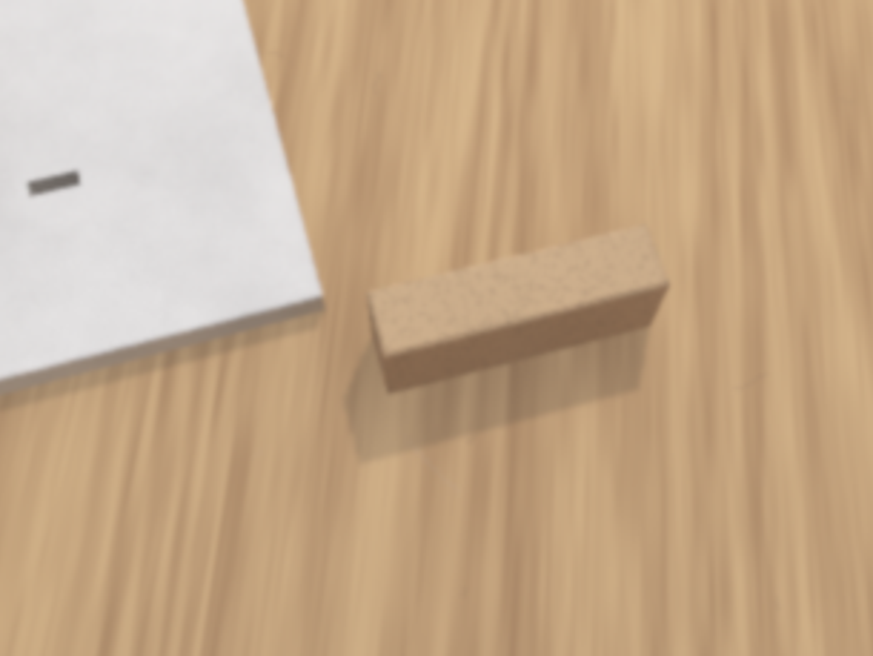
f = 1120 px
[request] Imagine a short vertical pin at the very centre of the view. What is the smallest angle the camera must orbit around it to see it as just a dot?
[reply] about 22 deg
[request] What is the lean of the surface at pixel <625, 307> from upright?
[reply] about 1 deg
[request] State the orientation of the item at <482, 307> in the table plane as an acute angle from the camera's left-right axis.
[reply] about 15 deg
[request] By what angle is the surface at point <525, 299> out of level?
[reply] about 1 deg
